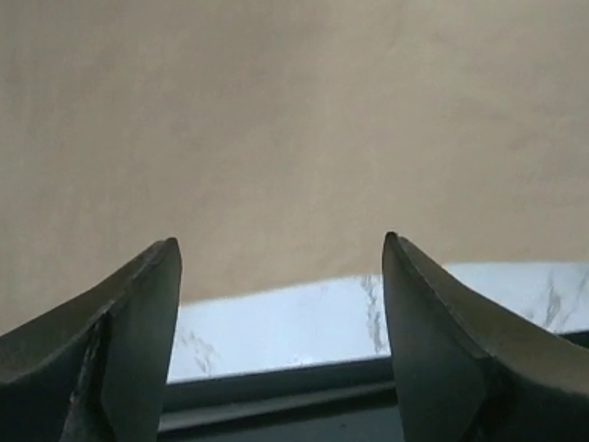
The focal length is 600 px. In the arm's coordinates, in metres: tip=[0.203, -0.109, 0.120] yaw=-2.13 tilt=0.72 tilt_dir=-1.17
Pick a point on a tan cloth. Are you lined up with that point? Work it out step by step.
Tan cloth: at (270, 37)
Going straight down, the gripper lands at: (157, 149)
Error right in the picture: about 0.051 m
Error up in the picture: about 0.043 m
Picture right, in the arm's axes = (cos(yaw), sin(yaw)) = (cos(-2.13), sin(-2.13)) = (-0.531, -0.848)
Picture up, in the arm's axes = (-sin(yaw), cos(yaw)) = (0.848, -0.531)
Move = error right * picture right + error up * picture up = 0.051 * (-0.531, -0.848) + 0.043 * (0.848, -0.531) = (0.009, -0.066) m
New position = tip + move = (0.203, -0.109) + (0.009, -0.066) = (0.212, -0.175) m
Length of the move = sqrt(0.009^2 + (-0.066)^2) = 0.067 m
Lined up (within 0.02 m)? 0.067 >= 0.02, so no
